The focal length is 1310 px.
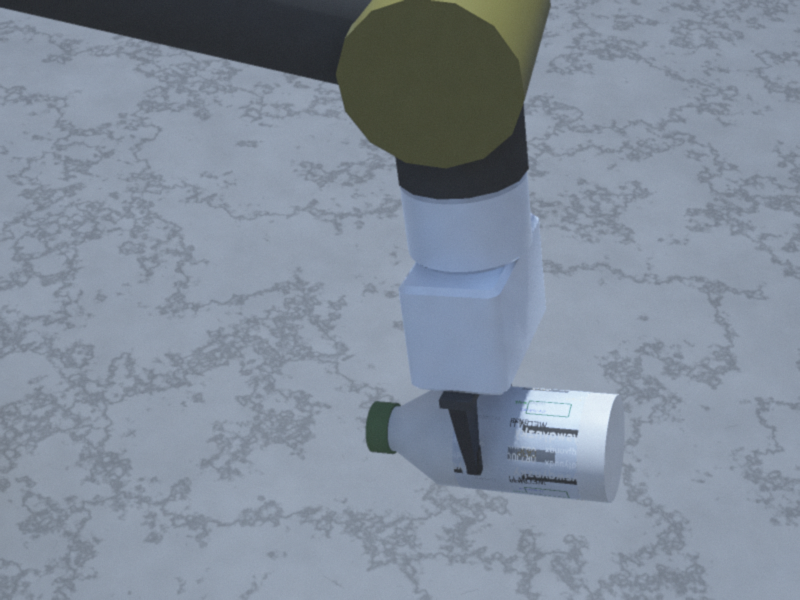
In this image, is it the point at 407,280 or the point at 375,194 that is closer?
the point at 407,280

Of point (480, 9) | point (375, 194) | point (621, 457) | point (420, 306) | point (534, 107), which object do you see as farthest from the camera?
point (534, 107)

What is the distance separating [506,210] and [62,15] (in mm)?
233

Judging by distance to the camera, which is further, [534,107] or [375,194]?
[534,107]

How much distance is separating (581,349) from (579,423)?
0.392m

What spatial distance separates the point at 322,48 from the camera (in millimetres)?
605

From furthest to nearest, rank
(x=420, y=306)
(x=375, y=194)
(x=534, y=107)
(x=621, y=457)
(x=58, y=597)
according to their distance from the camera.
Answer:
(x=534, y=107)
(x=375, y=194)
(x=58, y=597)
(x=621, y=457)
(x=420, y=306)

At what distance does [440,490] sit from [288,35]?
1.479ft

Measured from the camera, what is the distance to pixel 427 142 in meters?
0.614

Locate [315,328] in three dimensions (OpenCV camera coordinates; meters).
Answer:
(-0.071, 0.024, 1.096)

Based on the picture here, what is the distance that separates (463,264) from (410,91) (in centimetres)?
9.9

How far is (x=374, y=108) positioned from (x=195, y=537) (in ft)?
1.390

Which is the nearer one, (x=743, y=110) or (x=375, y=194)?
(x=375, y=194)

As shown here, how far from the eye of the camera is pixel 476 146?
0.609m

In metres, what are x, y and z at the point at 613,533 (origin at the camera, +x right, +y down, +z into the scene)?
(0.153, 0.167, 0.935)

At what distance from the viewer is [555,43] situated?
1.491 metres

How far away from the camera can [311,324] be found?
1099 mm

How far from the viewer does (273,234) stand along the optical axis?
1.194 meters

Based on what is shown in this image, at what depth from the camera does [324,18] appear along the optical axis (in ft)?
1.962

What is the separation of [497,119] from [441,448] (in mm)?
207

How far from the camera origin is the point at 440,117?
60.4 cm

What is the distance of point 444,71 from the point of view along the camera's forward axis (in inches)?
23.16

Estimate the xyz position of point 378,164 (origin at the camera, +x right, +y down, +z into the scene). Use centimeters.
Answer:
(-2.1, -13.3, 128.8)
